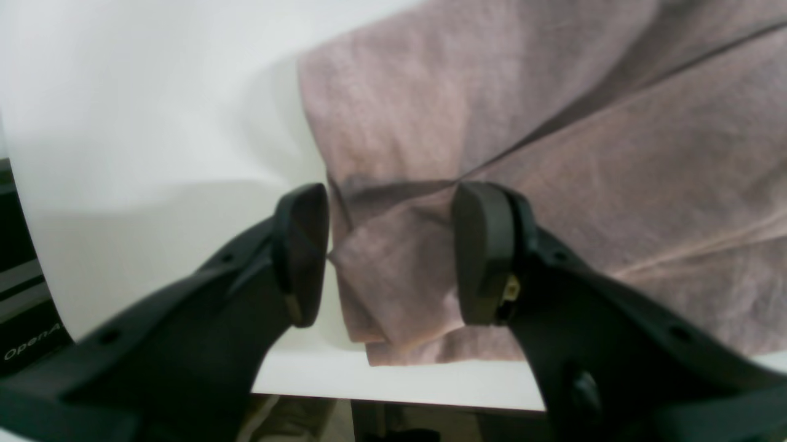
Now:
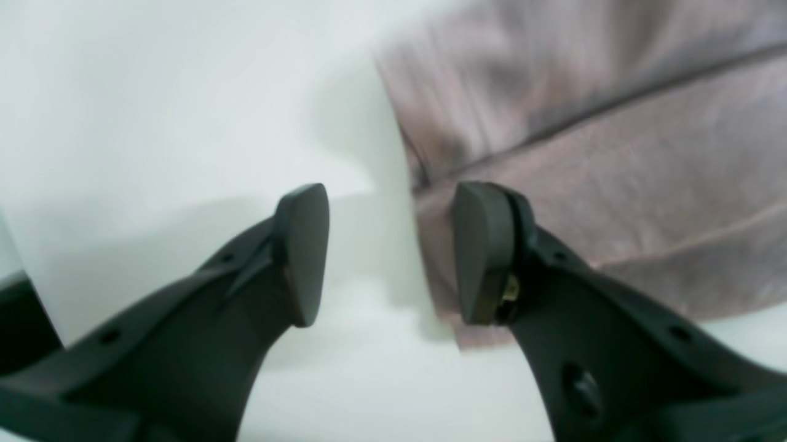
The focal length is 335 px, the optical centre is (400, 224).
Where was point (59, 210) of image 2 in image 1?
[44, 34]
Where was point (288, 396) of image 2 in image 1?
hidden
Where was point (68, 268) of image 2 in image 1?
[44, 117]
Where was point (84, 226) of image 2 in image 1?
[74, 60]
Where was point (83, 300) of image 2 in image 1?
[58, 163]
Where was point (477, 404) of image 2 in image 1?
hidden
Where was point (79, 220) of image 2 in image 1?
[69, 51]
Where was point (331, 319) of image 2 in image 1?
hidden
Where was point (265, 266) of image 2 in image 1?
on the gripper
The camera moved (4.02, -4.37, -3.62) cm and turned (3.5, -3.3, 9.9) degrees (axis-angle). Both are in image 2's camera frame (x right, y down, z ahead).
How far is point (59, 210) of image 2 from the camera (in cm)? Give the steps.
Match in image 1: (44, 34)
Lens distortion: too large to triangulate
Estimated depth ≈ 20.8 cm
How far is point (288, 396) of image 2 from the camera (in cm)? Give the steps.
Match in image 1: hidden, so can't triangulate
Estimated depth ≈ 21.2 cm
